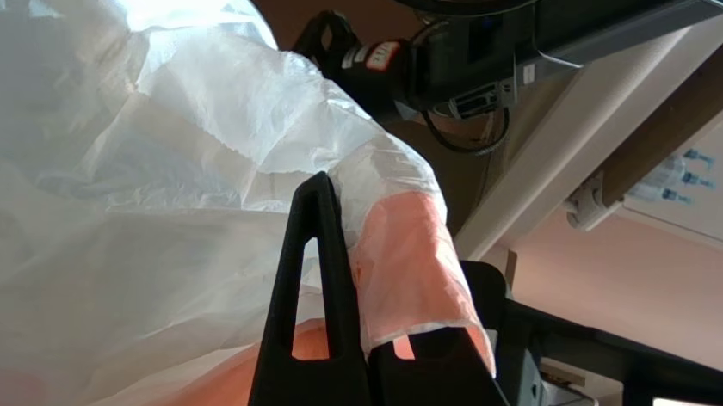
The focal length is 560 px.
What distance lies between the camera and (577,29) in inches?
18.37

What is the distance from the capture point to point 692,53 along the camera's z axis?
694mm

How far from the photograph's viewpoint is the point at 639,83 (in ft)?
2.388

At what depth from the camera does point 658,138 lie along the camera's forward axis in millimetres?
1222

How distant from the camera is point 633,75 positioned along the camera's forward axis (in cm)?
70.9

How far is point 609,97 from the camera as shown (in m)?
0.739

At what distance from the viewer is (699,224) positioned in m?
1.423

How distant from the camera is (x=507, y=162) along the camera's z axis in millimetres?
903

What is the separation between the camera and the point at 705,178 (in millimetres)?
1320
